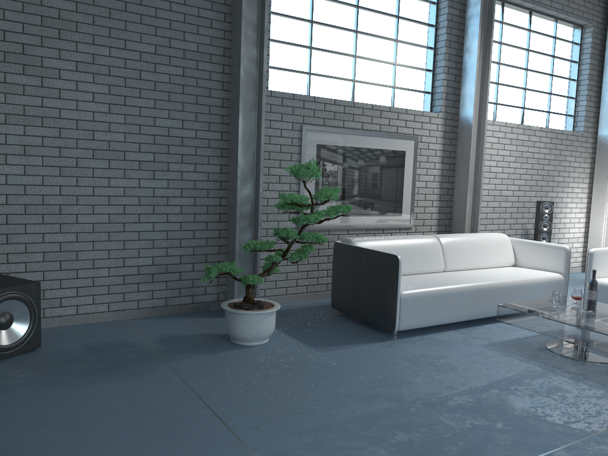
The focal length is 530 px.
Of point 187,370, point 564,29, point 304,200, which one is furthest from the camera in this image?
point 564,29

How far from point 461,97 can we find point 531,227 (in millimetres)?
2218

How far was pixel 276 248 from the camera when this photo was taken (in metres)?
5.02

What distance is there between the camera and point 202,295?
467 centimetres

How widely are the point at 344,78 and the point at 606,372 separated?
3.54 m

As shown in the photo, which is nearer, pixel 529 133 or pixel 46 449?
pixel 46 449

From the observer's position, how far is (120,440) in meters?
2.39

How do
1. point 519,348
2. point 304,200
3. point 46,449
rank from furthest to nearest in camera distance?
point 519,348 > point 304,200 > point 46,449

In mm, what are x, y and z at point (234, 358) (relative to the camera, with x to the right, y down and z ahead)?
(-461, 873, 3510)

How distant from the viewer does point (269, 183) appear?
4.91 m

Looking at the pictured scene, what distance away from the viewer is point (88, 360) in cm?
337

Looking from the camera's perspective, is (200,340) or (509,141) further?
(509,141)

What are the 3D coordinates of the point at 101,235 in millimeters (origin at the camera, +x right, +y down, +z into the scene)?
(-1607, 59, 4174)

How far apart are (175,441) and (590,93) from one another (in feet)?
24.2

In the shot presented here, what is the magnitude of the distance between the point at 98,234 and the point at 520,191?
17.0 feet

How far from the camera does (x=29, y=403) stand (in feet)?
8.96

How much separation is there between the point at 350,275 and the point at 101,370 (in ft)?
7.01

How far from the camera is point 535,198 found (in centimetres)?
700

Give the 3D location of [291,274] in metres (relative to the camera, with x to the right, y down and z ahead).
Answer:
(-0.12, 0.45, 5.13)

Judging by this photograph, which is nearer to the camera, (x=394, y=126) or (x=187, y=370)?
(x=187, y=370)

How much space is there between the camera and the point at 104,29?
4.03 meters

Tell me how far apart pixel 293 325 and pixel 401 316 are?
0.90m

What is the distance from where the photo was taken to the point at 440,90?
234 inches
